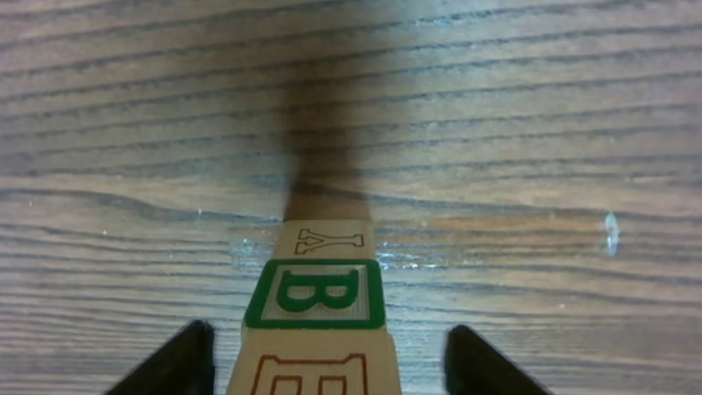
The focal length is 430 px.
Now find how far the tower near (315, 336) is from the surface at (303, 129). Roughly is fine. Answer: I'd say 7 centimeters.
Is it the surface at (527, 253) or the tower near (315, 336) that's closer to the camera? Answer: The tower near (315, 336) is the nearer one.
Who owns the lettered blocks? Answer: Can't tell from the photo
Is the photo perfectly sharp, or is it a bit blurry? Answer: A bit blurry
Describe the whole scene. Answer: Pale blocks marked with letters are lined up or stacked on a brown wood-grain surface, with a green-framed letter B on one of them. A dark shadow stretches away from the blocks across the surface. Two black gripper fingers show at the bottom edge, one on either side of the blocks.
